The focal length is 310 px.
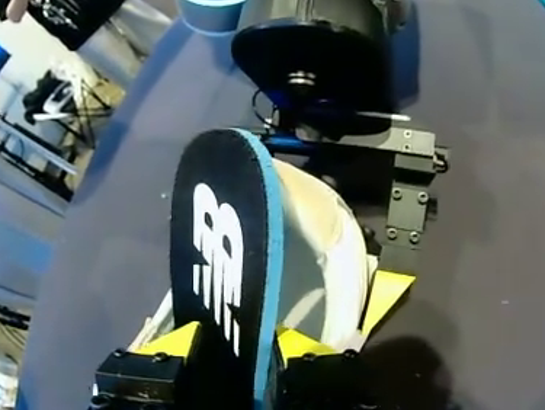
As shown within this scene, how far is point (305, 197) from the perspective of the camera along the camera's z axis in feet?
0.35

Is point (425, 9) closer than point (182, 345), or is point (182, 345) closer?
point (182, 345)

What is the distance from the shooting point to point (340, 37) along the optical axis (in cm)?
9.9

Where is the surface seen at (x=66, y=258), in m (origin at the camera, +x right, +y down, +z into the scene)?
(-0.258, 0.067, 0.318)

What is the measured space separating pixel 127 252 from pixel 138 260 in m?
0.02

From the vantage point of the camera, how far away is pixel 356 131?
151 mm

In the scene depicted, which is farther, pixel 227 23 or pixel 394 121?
pixel 227 23

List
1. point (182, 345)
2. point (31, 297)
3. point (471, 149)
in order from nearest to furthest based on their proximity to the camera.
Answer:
point (182, 345) < point (471, 149) < point (31, 297)

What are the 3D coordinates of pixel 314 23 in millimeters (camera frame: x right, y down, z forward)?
(17, -65, 95)

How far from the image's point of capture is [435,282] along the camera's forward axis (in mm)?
168

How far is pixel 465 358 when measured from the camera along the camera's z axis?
0.14 meters

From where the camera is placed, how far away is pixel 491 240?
16.3 cm

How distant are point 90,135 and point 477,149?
245.0 centimetres

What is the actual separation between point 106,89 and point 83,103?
763 mm

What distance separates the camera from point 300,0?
0.316ft

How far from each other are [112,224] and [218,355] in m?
0.26

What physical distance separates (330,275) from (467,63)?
25.6 cm

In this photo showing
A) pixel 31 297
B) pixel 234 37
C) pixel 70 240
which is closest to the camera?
pixel 234 37

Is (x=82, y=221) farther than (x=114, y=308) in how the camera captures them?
Yes

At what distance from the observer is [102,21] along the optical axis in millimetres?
1020

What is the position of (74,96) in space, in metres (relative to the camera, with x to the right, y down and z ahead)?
(-1.339, -0.768, 1.695)

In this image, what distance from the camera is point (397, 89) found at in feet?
0.79

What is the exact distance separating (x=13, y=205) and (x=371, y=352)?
2.397 ft
